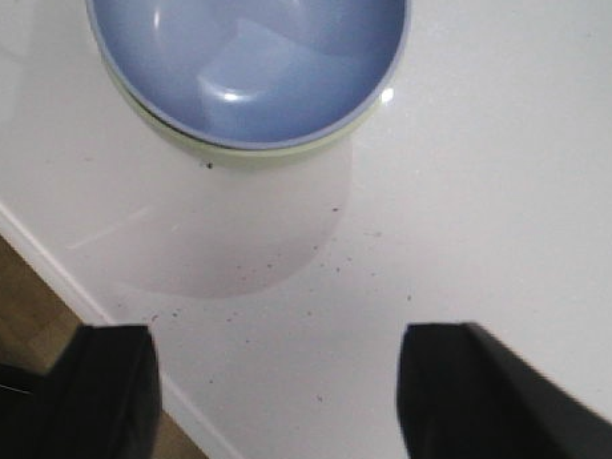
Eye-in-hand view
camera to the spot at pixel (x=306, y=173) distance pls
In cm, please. roughly 32.3cm
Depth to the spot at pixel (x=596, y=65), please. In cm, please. roughly 36.3cm
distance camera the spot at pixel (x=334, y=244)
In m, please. roughly 0.313m
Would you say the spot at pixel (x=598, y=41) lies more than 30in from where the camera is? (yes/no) no
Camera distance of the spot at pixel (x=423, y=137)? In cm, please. roughly 33.7cm
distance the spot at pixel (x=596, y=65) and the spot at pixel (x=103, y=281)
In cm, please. roughly 28.1cm
